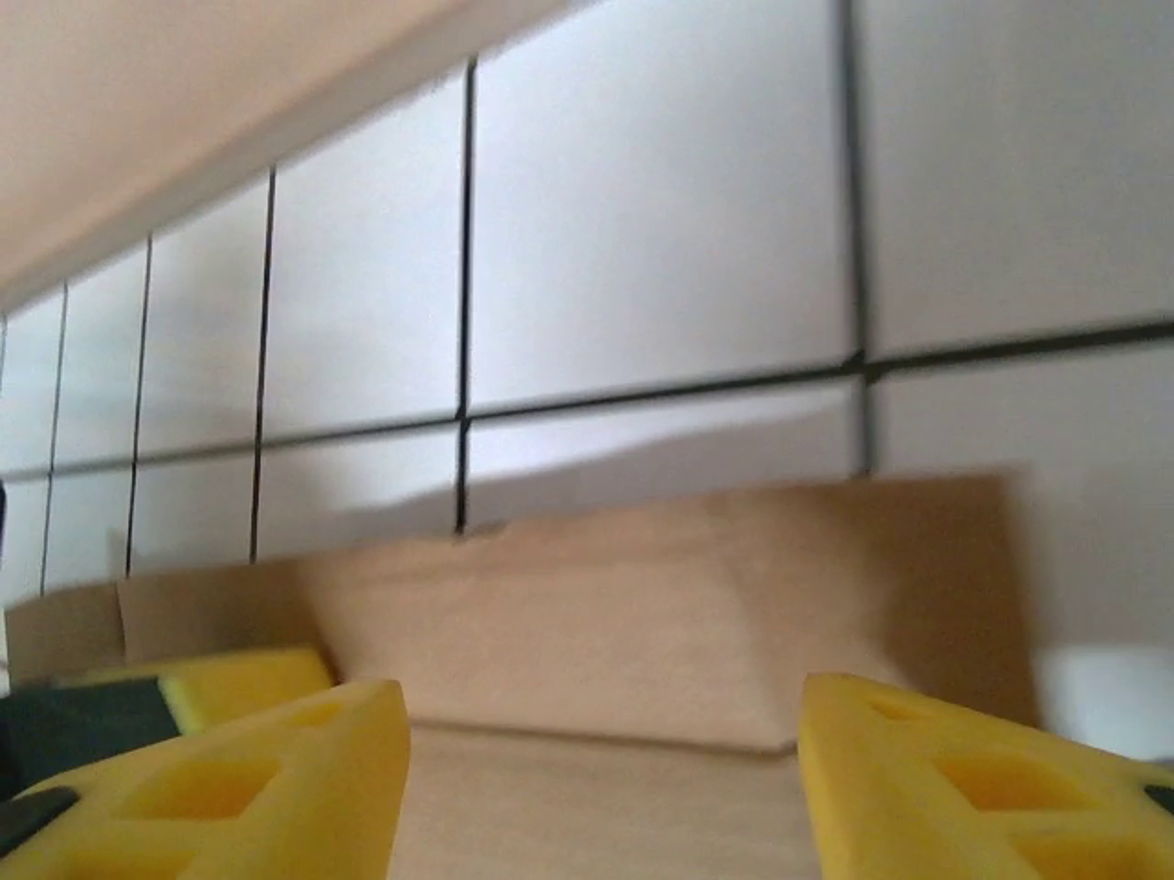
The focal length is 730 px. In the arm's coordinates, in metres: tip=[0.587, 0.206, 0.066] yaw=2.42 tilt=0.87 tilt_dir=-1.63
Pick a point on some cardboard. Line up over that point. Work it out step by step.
Cardboard: pixel (670, 622)
Where the gripper would land: (762, 673)
Error right in the picture ≈ -0.019 m
Error up in the picture ≈ 0.009 m
Picture right, in the arm's axes = (cos(yaw), sin(yaw)) = (cos(2.42), sin(2.42)) = (-0.751, 0.661)
Picture up, in the arm's axes = (-sin(yaw), cos(yaw)) = (-0.661, -0.751)
Move = error right × picture right + error up × picture up = -0.019 × (-0.751, 0.661) + 0.009 × (-0.661, -0.751) = (0.008, -0.019) m
Target = tip + move = (0.587, 0.206) + (0.008, -0.019) = (0.595, 0.187) m
Distance to move = √(0.008² + (-0.019)²) = 0.021 m
Lined up before moving (within 0.02 m)? 0.021 ≥ 0.02, so no
